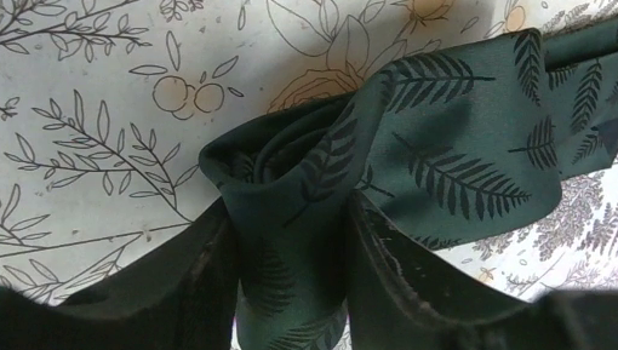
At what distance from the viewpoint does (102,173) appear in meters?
0.13

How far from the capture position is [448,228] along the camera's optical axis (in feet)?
0.57

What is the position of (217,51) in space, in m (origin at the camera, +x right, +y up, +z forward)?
(-0.023, 0.031, 0.128)

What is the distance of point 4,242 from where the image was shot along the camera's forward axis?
4.75 inches

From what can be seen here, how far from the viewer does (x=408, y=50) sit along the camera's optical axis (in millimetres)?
165

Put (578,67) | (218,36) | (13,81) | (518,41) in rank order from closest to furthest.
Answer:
1. (13,81)
2. (218,36)
3. (518,41)
4. (578,67)

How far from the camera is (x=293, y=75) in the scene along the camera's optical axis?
0.14m

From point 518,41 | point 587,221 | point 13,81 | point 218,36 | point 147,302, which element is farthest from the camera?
point 587,221

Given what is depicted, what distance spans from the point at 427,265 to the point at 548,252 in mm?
232

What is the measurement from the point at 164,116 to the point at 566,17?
16.4cm

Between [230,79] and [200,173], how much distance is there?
0.03m

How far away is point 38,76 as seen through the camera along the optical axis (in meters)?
0.11

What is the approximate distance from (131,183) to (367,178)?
6.5 centimetres

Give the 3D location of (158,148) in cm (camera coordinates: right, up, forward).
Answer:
(-3.8, 0.7, 13.2)

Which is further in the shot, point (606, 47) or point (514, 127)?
point (606, 47)

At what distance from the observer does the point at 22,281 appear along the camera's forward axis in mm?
128

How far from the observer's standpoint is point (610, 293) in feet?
0.12

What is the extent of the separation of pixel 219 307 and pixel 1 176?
5.6 cm

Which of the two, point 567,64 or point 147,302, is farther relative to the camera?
point 567,64

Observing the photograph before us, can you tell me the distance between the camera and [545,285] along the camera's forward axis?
31.2 cm

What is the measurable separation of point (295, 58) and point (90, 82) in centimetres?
5.4

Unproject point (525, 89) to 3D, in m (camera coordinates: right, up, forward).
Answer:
(0.069, 0.028, 0.167)
